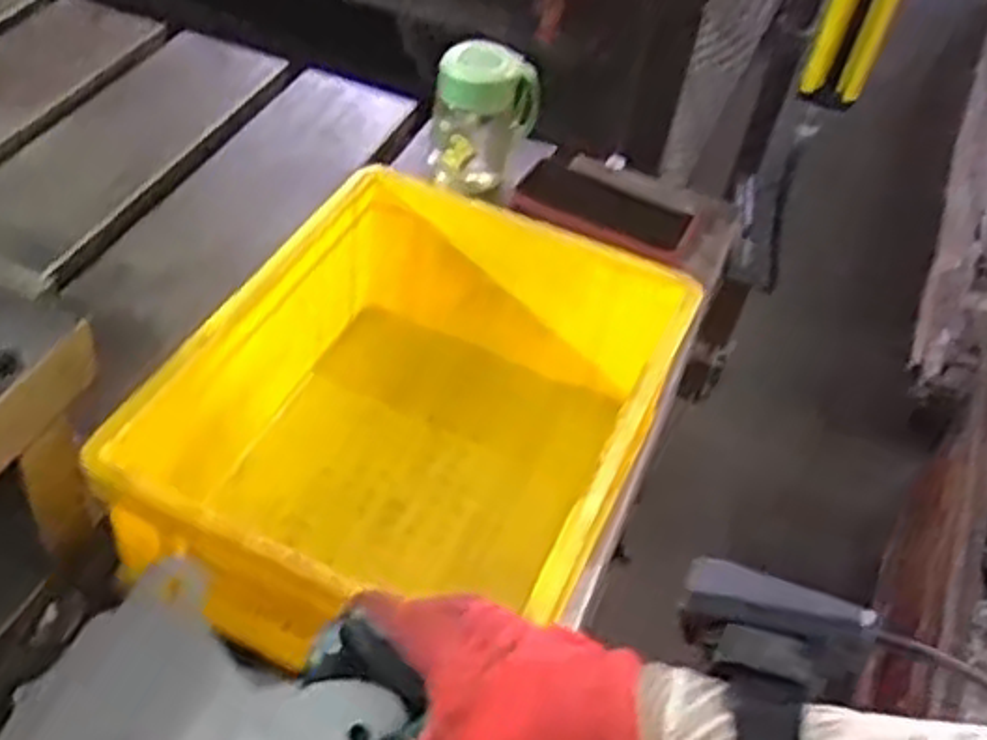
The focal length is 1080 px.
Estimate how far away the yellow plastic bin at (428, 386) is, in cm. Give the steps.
Endpoints: (90, 436), (579, 617)
Real span ≈ 33.5 cm
Span in the image = √((579 − 90)² + (617 − 436)²) = 521 px
Distance from the camera = focal length × real span / span in the image = 1080 × 33.5 / 521 = 69.4 cm
